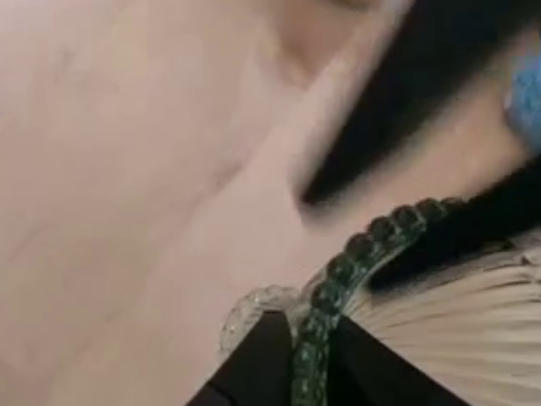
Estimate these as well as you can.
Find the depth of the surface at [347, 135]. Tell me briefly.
7.3 cm, roughly.
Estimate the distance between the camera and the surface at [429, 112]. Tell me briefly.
About 7.1 cm from the camera.
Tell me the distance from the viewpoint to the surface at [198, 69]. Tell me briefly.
Close to 28.4 cm.
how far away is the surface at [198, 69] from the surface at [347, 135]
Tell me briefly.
It comes to 22.3 cm.
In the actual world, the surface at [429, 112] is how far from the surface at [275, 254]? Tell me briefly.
Estimated: 19.8 cm.
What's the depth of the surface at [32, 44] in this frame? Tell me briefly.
That's 25.1 cm.
